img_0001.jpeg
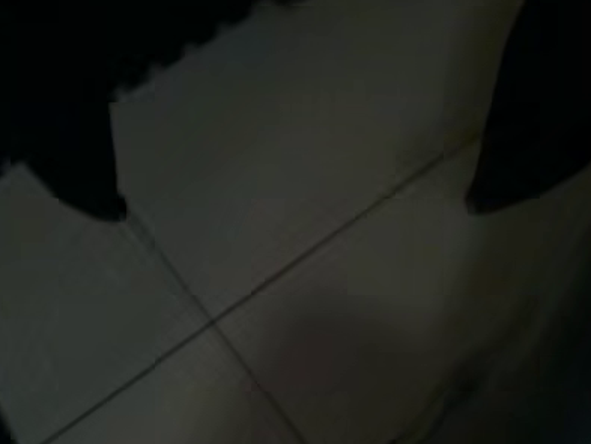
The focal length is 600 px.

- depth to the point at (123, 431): 20.3 in
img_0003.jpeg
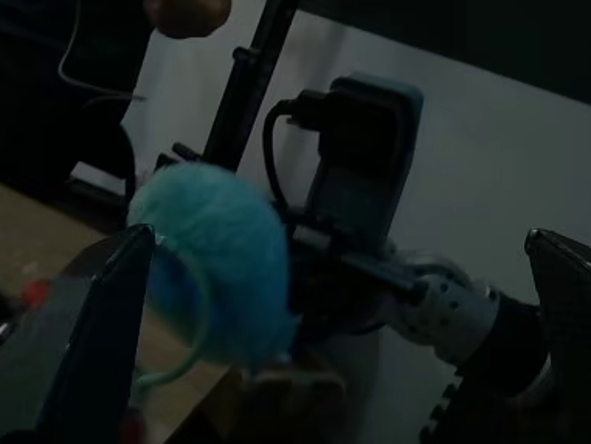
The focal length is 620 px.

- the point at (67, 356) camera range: 2.8 in
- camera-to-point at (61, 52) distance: 37.9 in
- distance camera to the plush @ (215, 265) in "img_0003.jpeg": 6.8 in
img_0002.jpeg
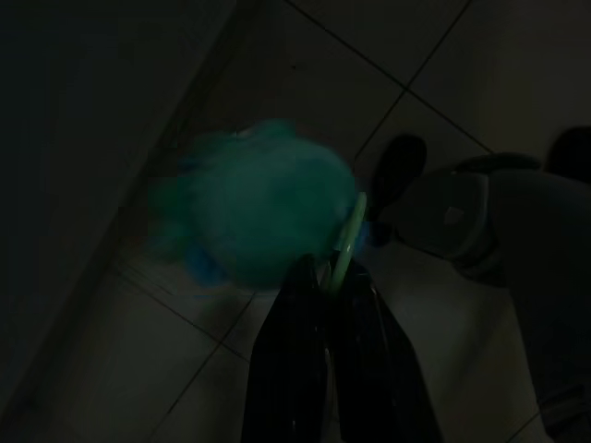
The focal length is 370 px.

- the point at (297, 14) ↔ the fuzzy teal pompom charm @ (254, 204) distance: 21.5 in
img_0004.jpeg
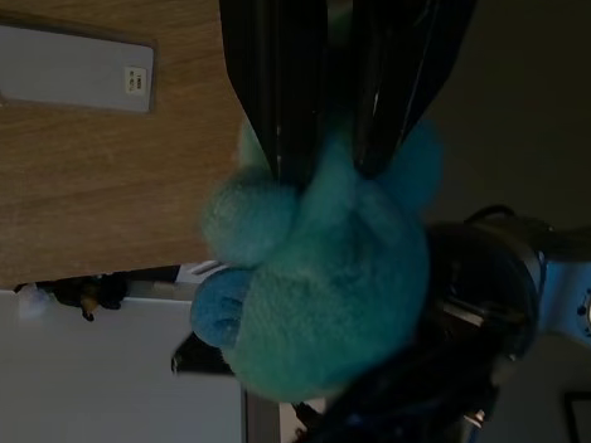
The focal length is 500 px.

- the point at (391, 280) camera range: 4.0 in
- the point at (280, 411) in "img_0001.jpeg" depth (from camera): 20.7 in
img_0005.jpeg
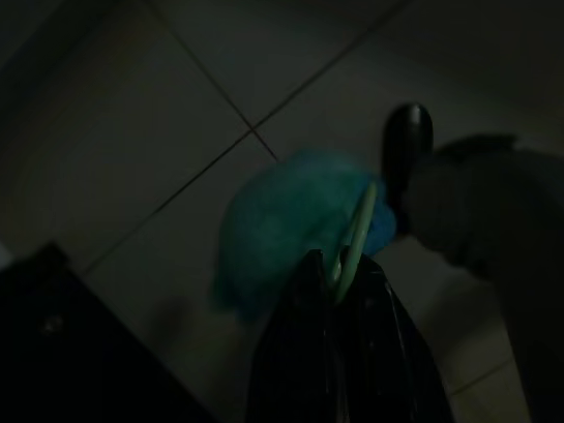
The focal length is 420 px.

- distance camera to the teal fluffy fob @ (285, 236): 4.9 in
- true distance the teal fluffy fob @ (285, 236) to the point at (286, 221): 0.2 in
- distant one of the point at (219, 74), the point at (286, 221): the point at (219, 74)
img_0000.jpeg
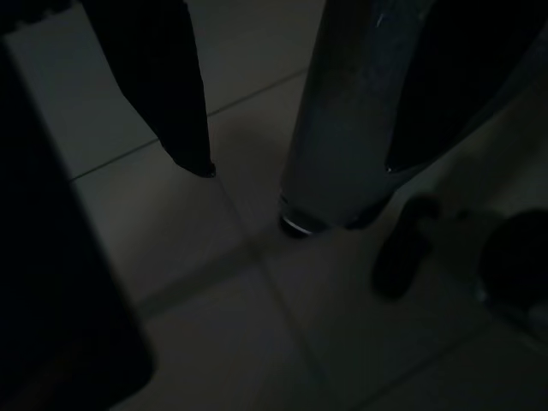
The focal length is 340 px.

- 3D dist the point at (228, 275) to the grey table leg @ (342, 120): 18.1 in
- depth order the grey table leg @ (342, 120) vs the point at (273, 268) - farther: the point at (273, 268)
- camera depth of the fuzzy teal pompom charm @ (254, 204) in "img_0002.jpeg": 4.8 in
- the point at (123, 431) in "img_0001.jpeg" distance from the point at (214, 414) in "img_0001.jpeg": 3.3 in
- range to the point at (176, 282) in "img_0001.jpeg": 23.4 in
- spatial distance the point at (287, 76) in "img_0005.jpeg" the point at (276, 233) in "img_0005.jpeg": 19.9 in
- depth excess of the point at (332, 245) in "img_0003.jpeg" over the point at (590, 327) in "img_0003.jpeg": 8.2 in
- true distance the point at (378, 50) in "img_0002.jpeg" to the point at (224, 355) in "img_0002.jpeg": 23.2 in
